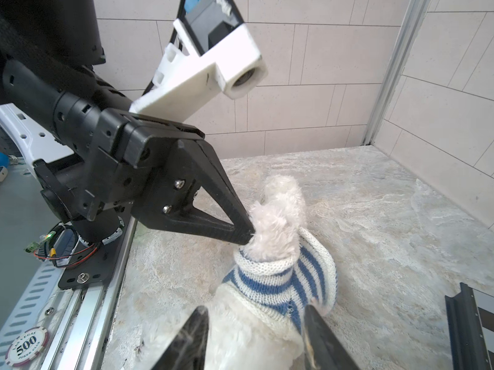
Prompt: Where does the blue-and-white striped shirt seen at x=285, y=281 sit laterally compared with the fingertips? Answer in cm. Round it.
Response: Right 3 cm.

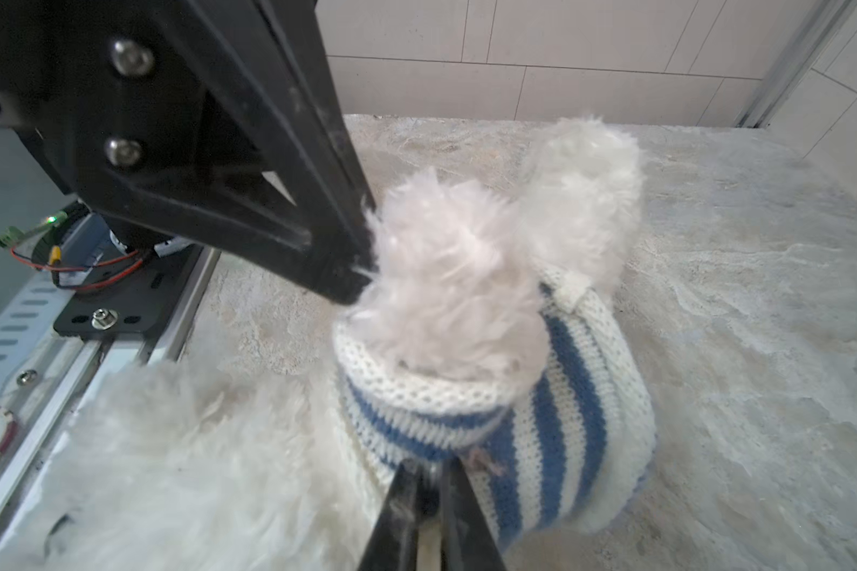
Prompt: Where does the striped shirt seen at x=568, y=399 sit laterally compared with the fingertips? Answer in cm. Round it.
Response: Right 4 cm.

